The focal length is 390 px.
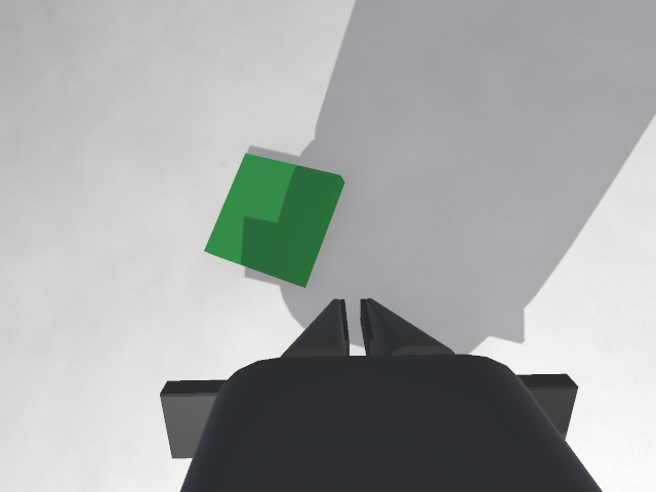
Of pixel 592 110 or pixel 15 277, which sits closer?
pixel 592 110

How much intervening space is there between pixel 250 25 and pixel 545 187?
180mm

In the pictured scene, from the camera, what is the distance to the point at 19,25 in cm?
29.2

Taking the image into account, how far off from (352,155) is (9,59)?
0.280m

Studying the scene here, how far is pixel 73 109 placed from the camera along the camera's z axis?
0.816ft

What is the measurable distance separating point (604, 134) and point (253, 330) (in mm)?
164

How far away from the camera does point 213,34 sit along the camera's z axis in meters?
0.229

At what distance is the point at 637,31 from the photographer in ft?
0.519

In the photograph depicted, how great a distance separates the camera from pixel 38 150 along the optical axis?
24.8 cm

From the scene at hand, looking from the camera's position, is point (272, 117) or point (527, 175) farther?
point (272, 117)

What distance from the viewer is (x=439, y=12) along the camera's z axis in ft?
0.616

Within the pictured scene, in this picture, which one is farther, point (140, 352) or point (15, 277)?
point (15, 277)

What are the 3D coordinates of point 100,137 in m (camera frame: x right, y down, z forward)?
(-0.137, -0.065, 0.234)

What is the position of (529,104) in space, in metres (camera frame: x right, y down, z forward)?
(0.085, -0.060, 0.163)

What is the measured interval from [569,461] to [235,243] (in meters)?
0.145

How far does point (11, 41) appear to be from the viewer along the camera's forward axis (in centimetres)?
29.0

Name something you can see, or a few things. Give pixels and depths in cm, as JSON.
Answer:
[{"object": "tile", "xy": [276, 217], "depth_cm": 17.6}]

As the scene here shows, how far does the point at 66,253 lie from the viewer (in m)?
0.218
